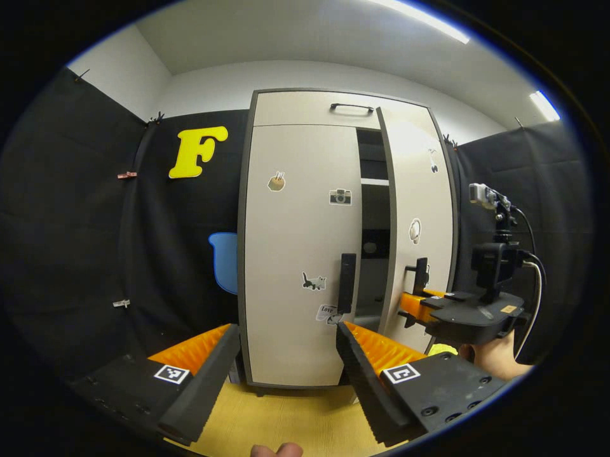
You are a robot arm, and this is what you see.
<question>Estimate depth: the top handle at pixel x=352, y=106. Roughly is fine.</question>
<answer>approximately 449 millimeters</answer>
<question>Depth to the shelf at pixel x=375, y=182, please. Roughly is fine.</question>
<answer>approximately 475 millimeters</answer>
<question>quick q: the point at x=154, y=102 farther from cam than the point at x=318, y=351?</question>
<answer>yes</answer>
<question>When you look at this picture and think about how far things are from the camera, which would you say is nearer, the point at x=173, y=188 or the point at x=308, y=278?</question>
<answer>the point at x=308, y=278</answer>
